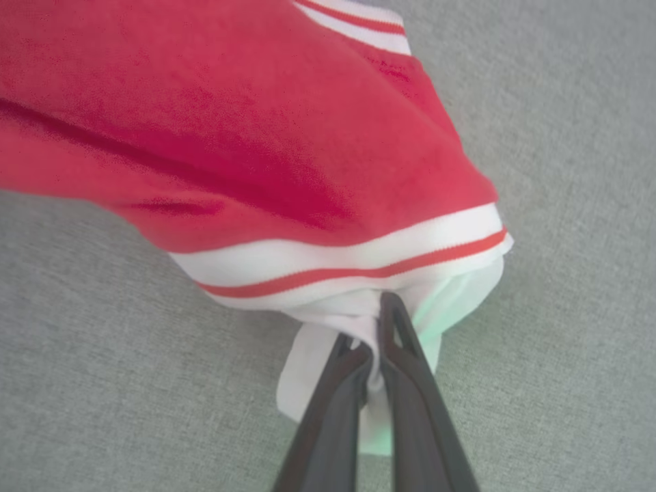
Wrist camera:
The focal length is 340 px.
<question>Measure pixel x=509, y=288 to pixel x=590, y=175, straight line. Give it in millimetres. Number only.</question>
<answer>72</answer>
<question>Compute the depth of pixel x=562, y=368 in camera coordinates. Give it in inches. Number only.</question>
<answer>6.0</answer>
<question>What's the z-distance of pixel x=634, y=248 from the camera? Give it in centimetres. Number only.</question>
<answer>15.5</answer>
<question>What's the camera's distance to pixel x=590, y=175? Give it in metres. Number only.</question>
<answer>0.153</answer>
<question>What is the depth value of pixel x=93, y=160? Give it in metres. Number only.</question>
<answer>0.112</answer>
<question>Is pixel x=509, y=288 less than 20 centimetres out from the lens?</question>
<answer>Yes</answer>
